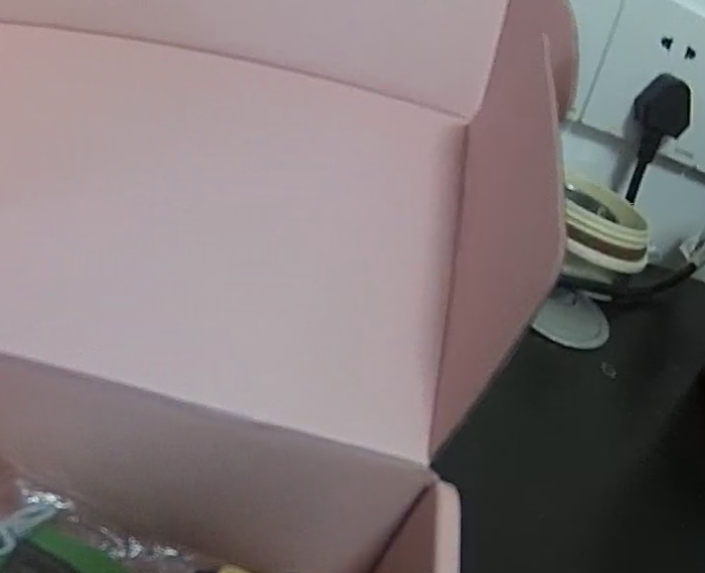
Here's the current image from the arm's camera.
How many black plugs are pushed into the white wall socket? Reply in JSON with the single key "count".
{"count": 1}

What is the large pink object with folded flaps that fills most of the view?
It is an open cardboard box.

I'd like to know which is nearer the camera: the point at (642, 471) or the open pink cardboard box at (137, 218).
The open pink cardboard box at (137, 218)

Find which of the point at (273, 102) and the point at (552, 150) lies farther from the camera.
The point at (273, 102)

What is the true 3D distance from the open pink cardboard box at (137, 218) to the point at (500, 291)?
8.8 cm

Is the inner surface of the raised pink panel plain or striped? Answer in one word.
Plain

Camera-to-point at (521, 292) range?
13.7 cm

